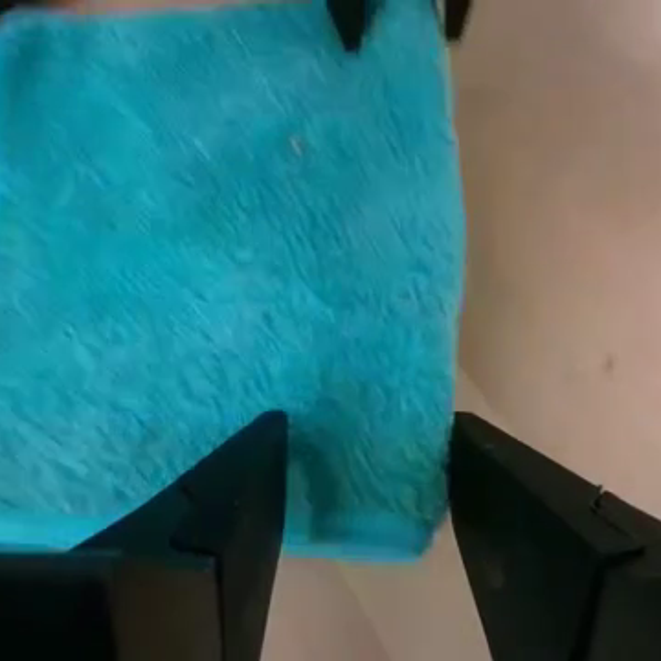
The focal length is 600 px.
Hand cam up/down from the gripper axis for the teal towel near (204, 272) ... up
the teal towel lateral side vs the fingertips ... left
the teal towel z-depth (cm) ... 13.7
